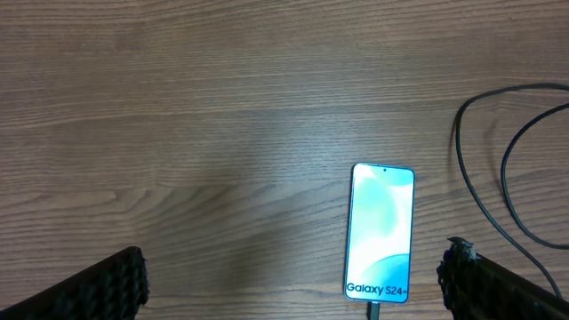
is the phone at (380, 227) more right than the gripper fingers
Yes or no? yes
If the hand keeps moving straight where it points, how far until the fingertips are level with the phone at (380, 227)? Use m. 0.201 m
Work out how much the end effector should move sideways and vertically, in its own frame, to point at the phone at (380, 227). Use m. 0.112 m right, 0.148 m down
